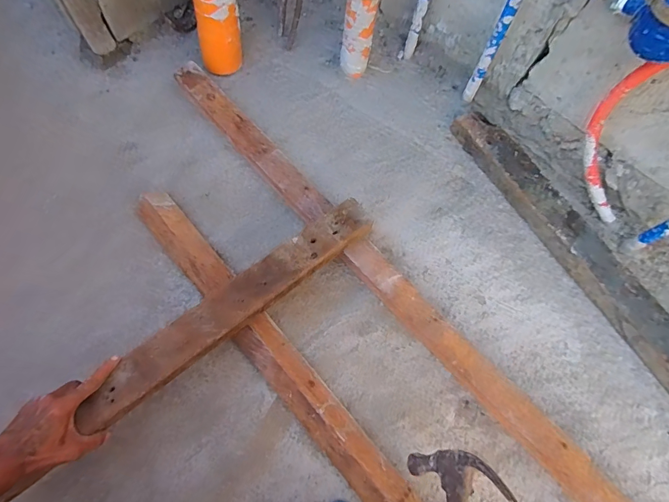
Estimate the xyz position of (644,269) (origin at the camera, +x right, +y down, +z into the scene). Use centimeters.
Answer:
(55.1, 3.4, 72.6)

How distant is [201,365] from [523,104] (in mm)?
770

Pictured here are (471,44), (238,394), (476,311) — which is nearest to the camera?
(238,394)

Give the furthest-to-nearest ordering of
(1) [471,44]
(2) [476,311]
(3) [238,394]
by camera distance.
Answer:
(1) [471,44] > (2) [476,311] > (3) [238,394]

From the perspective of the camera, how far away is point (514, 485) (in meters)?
0.597

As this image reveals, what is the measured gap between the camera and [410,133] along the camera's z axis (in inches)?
32.49

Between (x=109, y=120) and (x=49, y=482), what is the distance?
26.64 inches

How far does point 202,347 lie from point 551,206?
0.646m

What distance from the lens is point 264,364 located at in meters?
0.609

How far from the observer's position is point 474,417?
62.6 centimetres

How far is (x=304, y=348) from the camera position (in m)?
0.653

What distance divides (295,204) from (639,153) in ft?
1.957

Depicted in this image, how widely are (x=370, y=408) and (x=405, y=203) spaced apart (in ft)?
1.247

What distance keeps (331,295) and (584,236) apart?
455 mm

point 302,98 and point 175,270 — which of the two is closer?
point 175,270

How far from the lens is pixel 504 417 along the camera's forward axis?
0.595 m

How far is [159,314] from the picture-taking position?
657 millimetres

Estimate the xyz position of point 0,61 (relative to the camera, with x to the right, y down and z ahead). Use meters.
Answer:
(-0.746, -0.423, 0.810)

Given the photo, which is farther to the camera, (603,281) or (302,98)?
(302,98)

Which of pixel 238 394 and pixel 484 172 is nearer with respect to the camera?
pixel 238 394

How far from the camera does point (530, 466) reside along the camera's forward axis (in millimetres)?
606

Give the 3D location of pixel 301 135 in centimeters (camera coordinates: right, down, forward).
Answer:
(-7.1, -24.4, 80.5)

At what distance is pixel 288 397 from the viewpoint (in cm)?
59.3
